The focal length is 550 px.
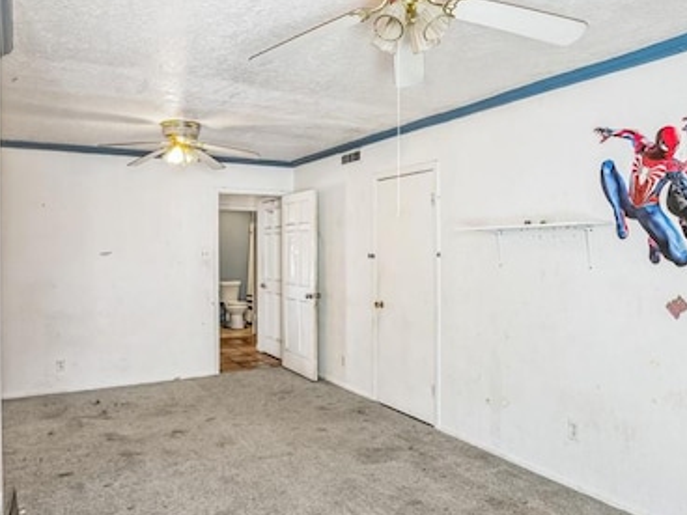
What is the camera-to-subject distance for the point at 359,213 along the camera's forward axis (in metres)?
5.19

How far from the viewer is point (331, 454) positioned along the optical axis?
12.2 feet

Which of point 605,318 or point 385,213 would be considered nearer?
point 605,318

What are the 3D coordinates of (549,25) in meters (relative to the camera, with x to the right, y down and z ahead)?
(0.70, -0.79, 1.92)

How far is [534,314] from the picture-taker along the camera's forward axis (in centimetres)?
349

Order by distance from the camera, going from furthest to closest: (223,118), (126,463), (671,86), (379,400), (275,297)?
1. (275,297)
2. (379,400)
3. (223,118)
4. (126,463)
5. (671,86)

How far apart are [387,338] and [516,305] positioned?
1471 mm

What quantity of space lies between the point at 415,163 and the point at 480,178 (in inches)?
29.2

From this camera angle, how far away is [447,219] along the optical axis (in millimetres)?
4142

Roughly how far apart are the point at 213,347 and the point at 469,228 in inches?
128

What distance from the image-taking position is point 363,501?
3065 mm

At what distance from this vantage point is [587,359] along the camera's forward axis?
320 cm

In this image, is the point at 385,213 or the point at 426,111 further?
the point at 385,213

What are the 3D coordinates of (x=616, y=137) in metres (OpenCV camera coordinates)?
(1.43, -0.64, 3.01)

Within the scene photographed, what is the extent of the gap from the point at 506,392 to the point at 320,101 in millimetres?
2277

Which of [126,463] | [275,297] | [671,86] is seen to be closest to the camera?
[671,86]

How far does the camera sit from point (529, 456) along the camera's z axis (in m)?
3.57

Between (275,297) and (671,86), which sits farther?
(275,297)

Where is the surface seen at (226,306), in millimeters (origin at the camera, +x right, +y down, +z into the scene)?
(-1951, 811, 9088)

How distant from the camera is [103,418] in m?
4.36

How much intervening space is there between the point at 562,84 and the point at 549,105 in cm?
15

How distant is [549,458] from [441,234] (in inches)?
64.7

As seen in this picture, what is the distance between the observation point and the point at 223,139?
16.5 ft
